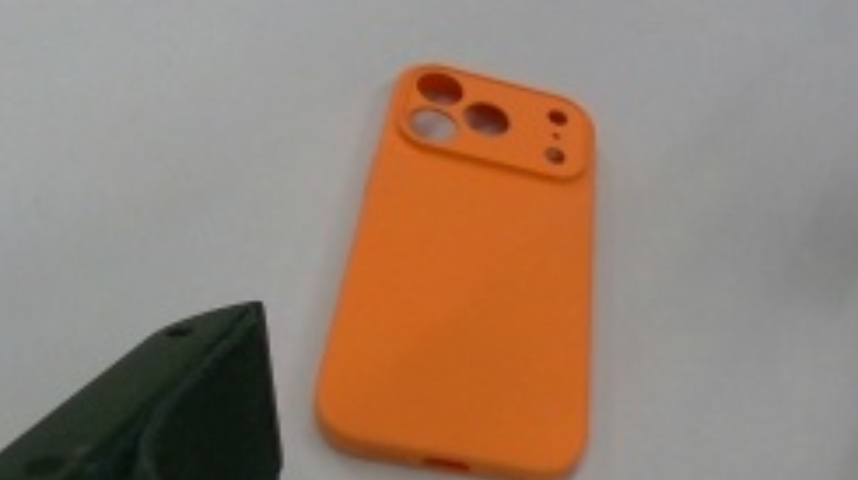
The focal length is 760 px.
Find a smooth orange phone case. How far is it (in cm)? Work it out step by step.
Location: (453, 380)
Edges: (352, 254), (591, 290)
Size in the image = sqrt((591 - 352)**2 + (290 - 254)**2) = 242 px
True size ~ 7.4 cm
Distance = focal length * true size / size in the image = 760 * 7.4 / 242 = 23.2 cm
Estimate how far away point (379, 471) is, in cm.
20.3
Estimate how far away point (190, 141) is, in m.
0.245
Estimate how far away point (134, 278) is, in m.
0.214
